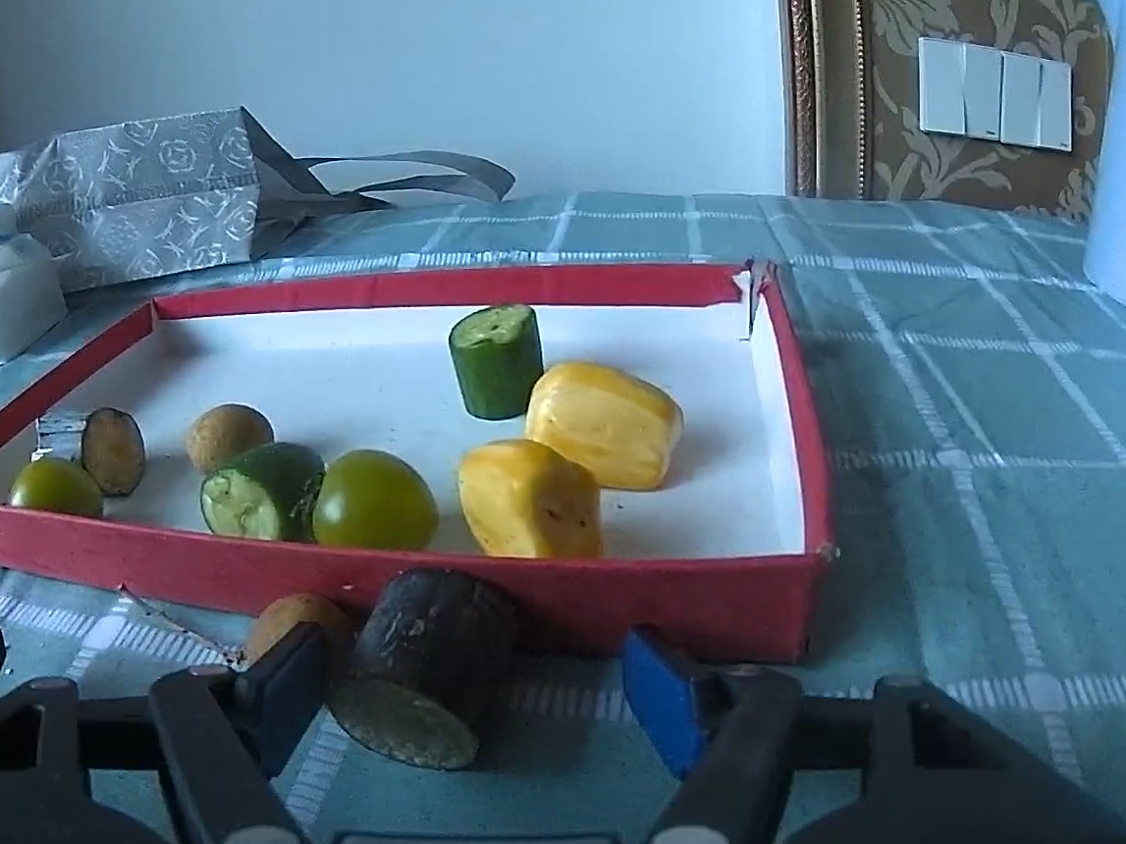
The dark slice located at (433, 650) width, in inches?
Around 1.2 inches, I'd say.
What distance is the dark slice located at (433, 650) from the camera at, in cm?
Around 14.2 centimeters.
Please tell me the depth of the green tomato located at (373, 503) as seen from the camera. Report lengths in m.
I'd estimate 0.198 meters.
